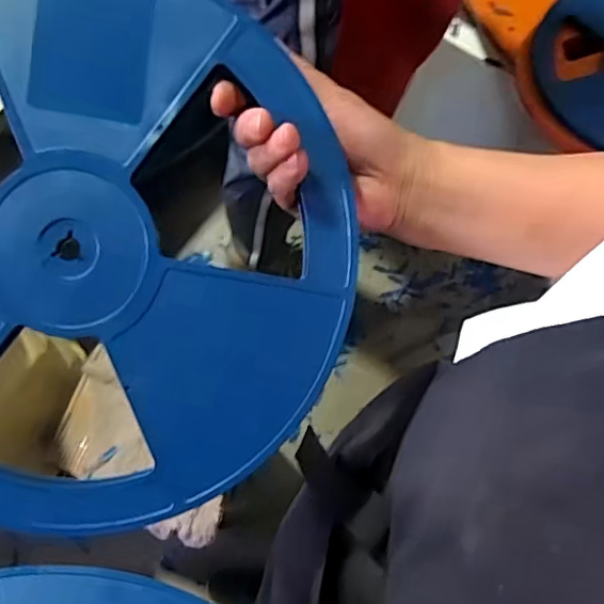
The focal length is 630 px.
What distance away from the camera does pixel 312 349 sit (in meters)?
0.375

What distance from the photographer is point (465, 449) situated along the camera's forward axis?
0.280 metres

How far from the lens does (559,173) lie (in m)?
0.403

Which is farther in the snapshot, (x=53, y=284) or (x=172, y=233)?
(x=172, y=233)

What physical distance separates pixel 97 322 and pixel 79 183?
78mm

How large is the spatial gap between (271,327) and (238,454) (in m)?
0.078

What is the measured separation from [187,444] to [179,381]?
3.7 centimetres

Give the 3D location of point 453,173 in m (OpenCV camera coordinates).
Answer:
(0.090, -0.075, 0.399)

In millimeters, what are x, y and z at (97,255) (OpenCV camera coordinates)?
(-117, -25, 356)

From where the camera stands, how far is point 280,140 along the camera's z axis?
348 millimetres

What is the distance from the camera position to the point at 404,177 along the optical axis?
397mm

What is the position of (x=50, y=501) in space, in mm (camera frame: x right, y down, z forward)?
(-148, 117, 351)

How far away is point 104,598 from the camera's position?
1.065ft

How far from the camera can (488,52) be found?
1152 mm

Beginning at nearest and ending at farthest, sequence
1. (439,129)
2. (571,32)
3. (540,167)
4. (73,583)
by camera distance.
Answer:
(73,583) → (540,167) → (571,32) → (439,129)

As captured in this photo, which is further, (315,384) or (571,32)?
(571,32)

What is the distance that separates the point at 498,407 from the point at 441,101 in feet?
3.425

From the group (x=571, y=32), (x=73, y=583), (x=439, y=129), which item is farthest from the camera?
(x=439, y=129)

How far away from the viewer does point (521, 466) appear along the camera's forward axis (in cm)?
25.6

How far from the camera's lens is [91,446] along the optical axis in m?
0.992

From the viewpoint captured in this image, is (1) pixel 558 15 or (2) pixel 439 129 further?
(2) pixel 439 129

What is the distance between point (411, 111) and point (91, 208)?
38.50 inches

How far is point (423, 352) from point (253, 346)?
1.058 m
